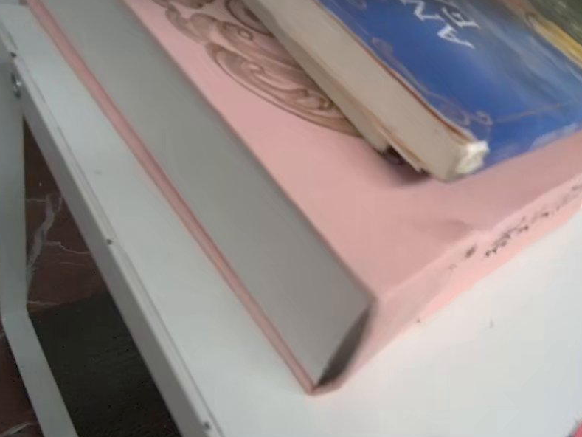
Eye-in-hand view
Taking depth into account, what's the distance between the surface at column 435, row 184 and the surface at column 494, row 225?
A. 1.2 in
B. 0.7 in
B

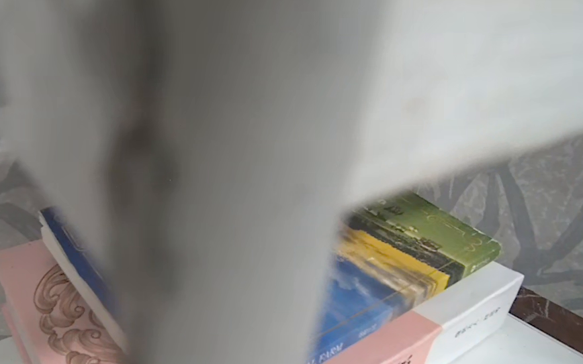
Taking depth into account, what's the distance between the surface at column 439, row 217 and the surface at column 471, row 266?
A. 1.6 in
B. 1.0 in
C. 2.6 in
A

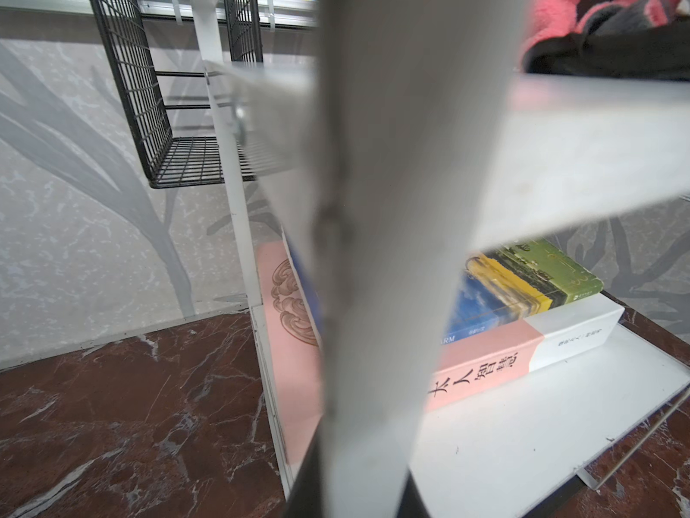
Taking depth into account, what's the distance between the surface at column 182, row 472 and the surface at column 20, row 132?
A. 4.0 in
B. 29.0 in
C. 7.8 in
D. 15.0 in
D

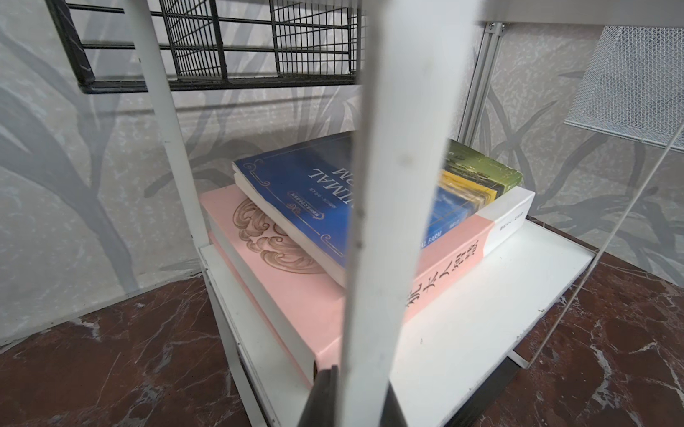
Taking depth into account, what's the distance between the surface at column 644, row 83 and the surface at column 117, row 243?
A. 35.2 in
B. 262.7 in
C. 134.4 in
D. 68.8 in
A

